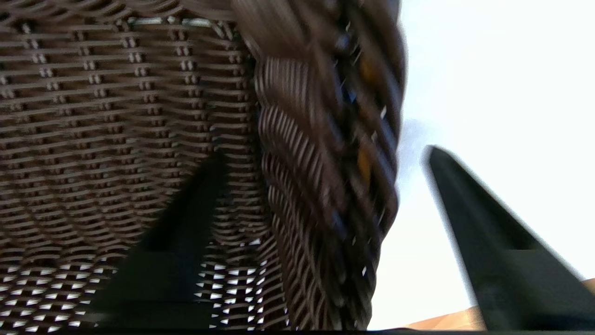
I want to know how far the spot at pixel 566,317 is from the camera. Tell me briefly. From the viewpoint of this photo, the spot at pixel 566,317 is 6.4 centimeters away.
